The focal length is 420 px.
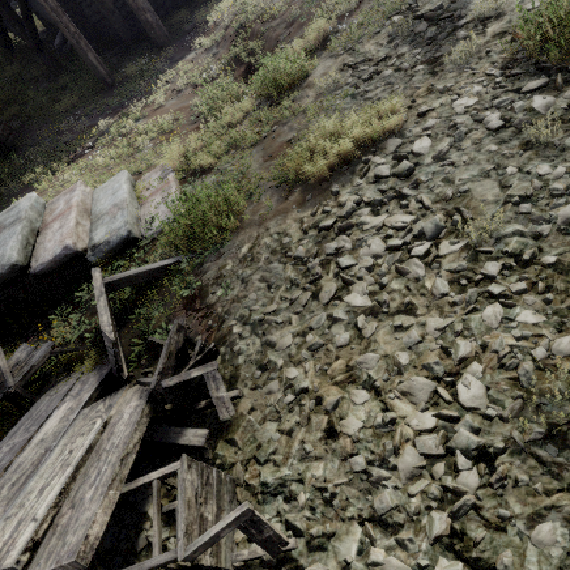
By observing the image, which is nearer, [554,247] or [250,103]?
[554,247]

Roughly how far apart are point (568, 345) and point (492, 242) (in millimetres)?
1129

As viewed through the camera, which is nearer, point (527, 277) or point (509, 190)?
point (527, 277)

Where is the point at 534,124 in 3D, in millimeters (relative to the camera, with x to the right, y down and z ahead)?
(2396, -1515, 3953)

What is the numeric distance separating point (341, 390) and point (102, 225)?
5.25 m

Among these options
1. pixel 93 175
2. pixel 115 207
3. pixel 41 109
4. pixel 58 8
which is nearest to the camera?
pixel 115 207

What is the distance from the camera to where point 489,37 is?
538cm

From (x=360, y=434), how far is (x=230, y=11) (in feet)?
45.1

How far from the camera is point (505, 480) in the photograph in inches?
84.4

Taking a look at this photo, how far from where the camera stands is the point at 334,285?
3.88 meters

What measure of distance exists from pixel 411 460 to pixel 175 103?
11599 mm

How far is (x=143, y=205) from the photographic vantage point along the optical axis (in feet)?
24.5

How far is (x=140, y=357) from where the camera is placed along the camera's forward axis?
15.5 feet

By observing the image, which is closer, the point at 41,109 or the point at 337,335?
the point at 337,335

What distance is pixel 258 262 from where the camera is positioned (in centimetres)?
479

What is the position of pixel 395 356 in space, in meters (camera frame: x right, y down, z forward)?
(0.84, 0.54, 3.03)

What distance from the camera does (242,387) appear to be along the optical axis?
3.69 meters

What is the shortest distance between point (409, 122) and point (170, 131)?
23.8 ft

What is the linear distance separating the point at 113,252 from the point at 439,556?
587 centimetres

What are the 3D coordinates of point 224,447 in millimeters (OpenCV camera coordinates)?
(-485, 1342, 3362)

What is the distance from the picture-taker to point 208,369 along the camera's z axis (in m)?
3.62

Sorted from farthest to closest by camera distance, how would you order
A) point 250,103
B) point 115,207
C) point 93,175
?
point 93,175, point 250,103, point 115,207

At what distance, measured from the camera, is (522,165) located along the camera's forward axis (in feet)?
12.1
